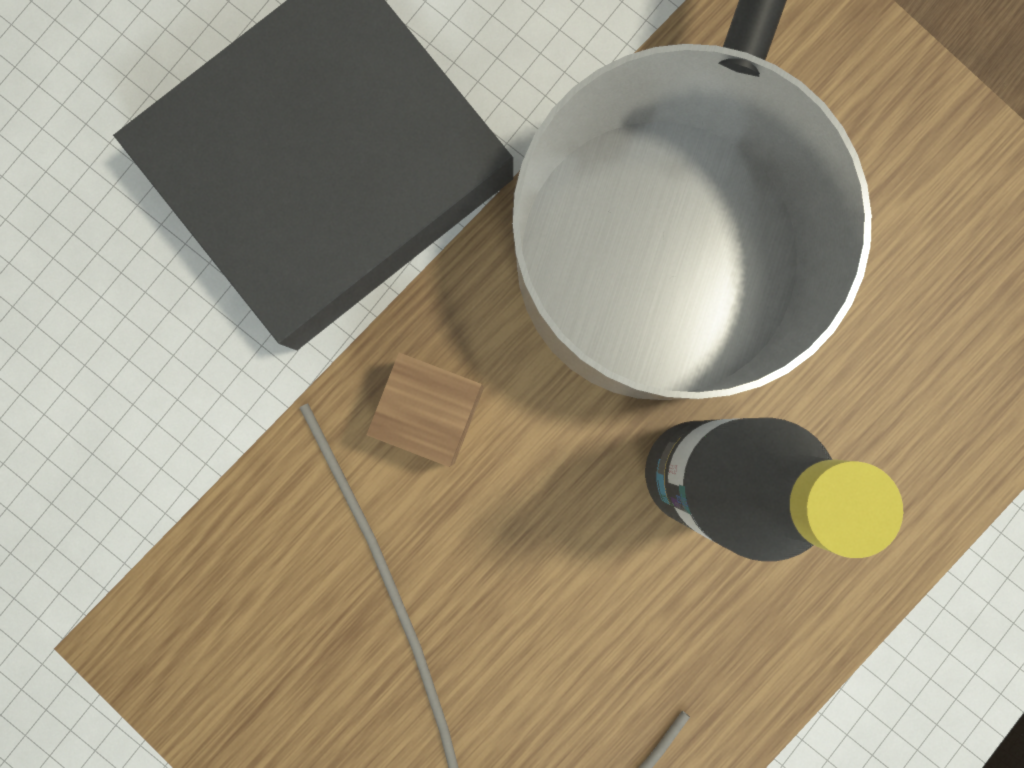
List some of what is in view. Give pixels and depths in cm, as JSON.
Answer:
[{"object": "bottle", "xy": [770, 490], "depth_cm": 31.2}, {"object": "cube", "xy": [425, 410], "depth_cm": 45.9}]

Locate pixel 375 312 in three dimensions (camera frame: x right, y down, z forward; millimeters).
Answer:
(-79, -41, 508)

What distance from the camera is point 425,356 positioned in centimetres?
50.7

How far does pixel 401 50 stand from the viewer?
0.472 m

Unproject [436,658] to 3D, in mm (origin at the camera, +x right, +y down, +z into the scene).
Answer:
(-43, 156, 498)

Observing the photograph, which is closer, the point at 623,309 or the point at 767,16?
the point at 767,16

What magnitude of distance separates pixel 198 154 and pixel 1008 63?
1.231 metres

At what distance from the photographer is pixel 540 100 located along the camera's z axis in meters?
0.515

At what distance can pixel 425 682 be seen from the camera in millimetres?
492

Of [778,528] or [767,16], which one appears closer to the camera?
[778,528]

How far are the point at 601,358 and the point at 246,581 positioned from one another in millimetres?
239

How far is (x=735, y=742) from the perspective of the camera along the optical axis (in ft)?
1.627

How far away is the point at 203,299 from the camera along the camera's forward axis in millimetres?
509

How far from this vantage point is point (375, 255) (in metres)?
0.467

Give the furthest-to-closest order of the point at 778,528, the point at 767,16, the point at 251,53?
the point at 251,53, the point at 767,16, the point at 778,528

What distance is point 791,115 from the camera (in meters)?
0.442

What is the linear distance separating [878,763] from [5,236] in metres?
0.585

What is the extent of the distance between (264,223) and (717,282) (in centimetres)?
25.5
